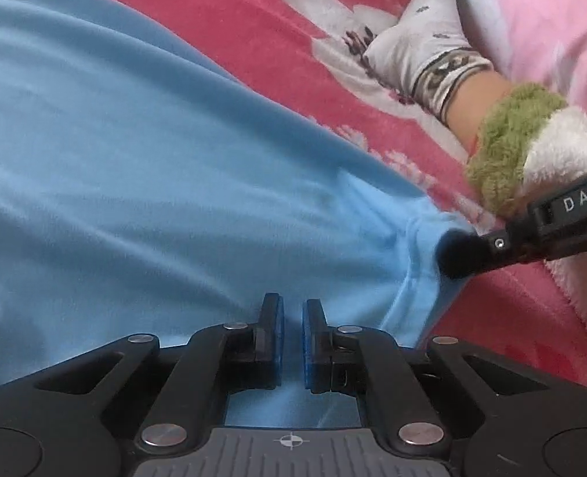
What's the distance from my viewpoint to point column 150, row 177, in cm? Maybe 17.2 cm.
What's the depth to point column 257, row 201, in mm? 190 mm or so.
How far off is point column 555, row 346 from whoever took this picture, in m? Roughly 0.249 m.
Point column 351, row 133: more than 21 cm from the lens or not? Yes.
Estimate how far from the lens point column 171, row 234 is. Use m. Somewhere near 0.161 m.
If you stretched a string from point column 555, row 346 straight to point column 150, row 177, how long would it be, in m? About 0.268 m, straight-line.
